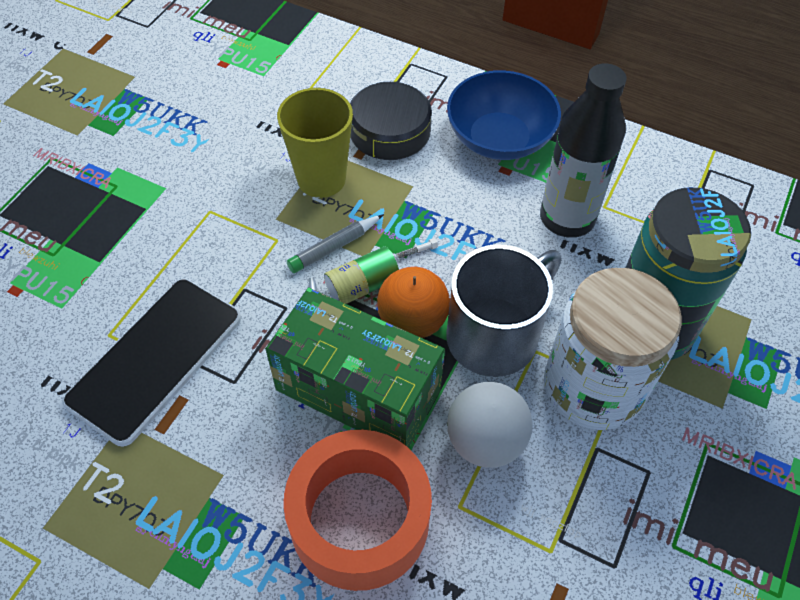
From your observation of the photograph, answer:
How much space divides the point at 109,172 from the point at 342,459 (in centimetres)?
40.5

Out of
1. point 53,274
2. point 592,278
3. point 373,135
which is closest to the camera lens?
point 592,278

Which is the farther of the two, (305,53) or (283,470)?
(305,53)

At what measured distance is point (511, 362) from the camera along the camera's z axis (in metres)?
0.698

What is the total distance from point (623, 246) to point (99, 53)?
2.000ft

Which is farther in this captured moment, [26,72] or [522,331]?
[26,72]

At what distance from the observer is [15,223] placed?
0.801 m

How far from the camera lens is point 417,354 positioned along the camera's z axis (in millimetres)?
643

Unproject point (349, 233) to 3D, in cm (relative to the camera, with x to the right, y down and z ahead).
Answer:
(-4.7, -6.2, 78.1)

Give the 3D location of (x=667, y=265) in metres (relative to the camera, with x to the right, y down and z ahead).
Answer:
(0.199, -0.026, 0.621)

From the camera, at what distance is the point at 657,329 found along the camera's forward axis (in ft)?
1.973

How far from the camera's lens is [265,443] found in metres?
0.680

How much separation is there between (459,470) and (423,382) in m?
0.090

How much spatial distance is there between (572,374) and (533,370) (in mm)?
84

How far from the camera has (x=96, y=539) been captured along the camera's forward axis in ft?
2.086

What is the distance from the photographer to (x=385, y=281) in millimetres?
714

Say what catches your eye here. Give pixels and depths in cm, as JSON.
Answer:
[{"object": "can", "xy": [390, 120], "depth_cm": 83.2}, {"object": "mug", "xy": [499, 300], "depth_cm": 75.3}]

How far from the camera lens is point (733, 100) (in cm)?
221.3
